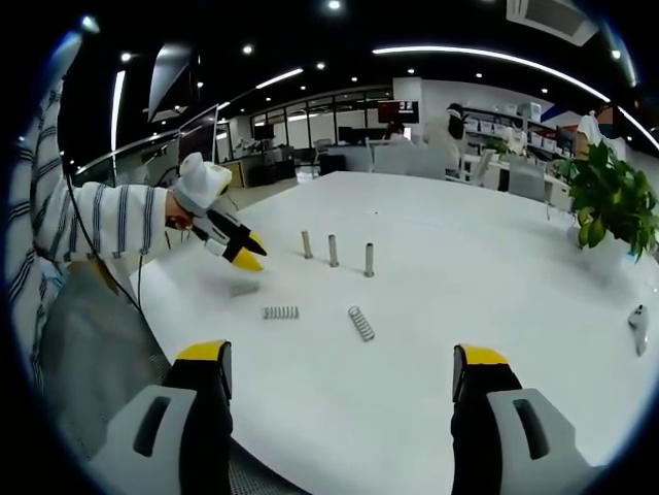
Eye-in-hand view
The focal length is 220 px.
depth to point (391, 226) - 0.53 m
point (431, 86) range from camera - 4.08 m
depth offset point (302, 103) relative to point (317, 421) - 5.11 m
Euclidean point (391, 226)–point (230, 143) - 6.49 m
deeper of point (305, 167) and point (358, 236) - point (305, 167)
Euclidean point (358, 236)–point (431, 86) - 6.07 m
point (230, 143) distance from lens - 5.22 m
